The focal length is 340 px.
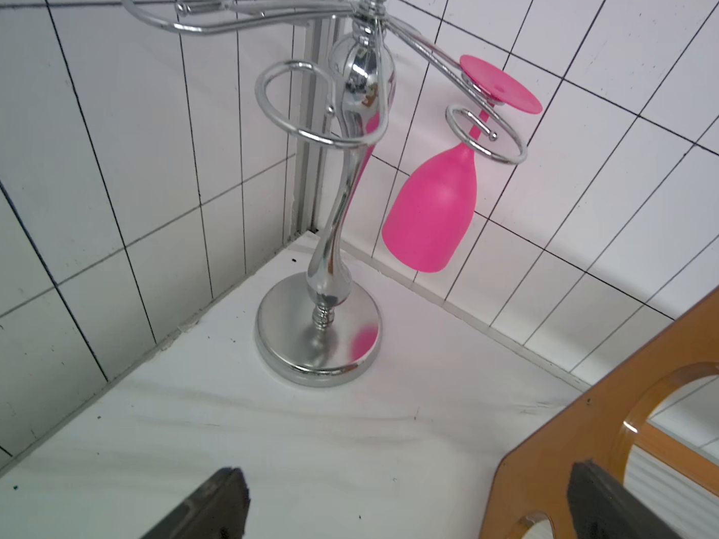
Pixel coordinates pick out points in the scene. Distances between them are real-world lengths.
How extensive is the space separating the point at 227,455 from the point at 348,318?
180mm

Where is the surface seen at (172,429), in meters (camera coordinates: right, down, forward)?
(-0.167, 0.136, 0.323)

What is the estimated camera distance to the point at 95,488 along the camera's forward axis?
0.936ft

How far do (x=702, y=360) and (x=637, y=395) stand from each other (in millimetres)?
44

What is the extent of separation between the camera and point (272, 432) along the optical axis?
13.17 inches

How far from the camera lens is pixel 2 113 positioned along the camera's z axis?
0.232 meters

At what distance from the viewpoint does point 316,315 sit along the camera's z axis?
0.391 m

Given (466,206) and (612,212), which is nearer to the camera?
(466,206)

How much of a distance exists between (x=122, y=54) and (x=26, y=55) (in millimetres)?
55

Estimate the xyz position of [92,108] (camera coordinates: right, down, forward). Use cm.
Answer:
(-18.8, -10.7, 27.0)

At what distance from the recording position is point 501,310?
47.1cm

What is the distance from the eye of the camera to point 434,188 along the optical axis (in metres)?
0.314

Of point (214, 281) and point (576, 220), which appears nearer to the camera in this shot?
point (576, 220)

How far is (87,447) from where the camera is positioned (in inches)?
12.01

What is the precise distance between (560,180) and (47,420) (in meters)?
0.546

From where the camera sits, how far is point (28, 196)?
0.265 meters

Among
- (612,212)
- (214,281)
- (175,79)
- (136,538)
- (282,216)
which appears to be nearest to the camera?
(136,538)
